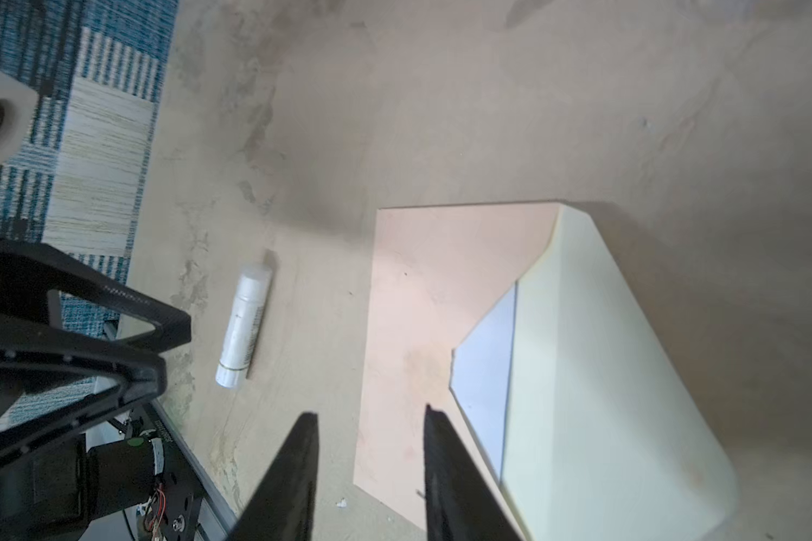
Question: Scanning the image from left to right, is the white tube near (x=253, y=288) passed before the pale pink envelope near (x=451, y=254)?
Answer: yes

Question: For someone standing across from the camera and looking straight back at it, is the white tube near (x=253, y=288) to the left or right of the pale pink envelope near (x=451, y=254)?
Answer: right

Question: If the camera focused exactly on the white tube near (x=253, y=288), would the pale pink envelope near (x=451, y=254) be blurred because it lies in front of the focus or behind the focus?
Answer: in front of the focus

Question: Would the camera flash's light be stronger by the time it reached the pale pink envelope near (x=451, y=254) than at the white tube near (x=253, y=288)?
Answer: yes

